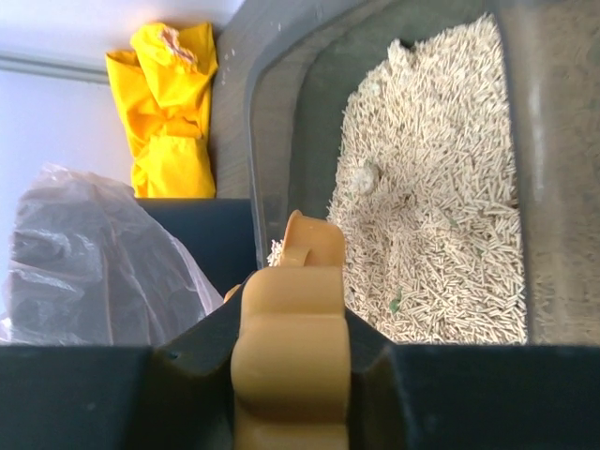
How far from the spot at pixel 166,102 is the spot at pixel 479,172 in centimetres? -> 66.0
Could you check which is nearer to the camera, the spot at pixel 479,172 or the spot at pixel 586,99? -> spot at pixel 586,99
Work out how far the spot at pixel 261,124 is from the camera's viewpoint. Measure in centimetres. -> 28.8
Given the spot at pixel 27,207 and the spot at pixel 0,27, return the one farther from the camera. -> spot at pixel 0,27
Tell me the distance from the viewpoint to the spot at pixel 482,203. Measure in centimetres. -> 22.1
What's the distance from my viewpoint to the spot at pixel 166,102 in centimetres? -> 74.9
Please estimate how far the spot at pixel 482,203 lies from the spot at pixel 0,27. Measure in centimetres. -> 84.0
